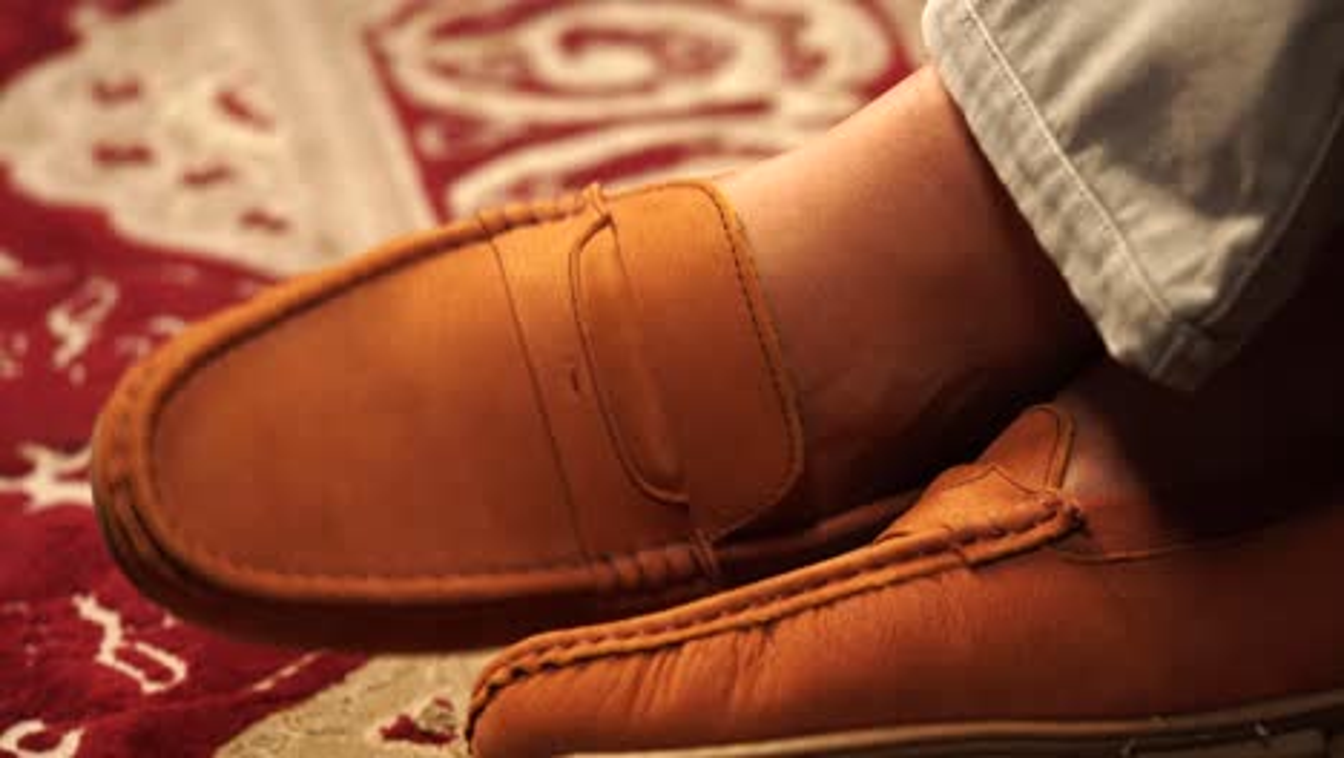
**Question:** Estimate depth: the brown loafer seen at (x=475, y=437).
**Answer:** The brown loafer seen at (x=475, y=437) sits about 55.7 cm away.

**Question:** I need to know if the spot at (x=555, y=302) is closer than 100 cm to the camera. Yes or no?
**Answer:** yes

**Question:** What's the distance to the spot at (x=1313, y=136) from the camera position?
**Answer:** That's 46.7 cm.

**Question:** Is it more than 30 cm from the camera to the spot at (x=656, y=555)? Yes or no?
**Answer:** yes

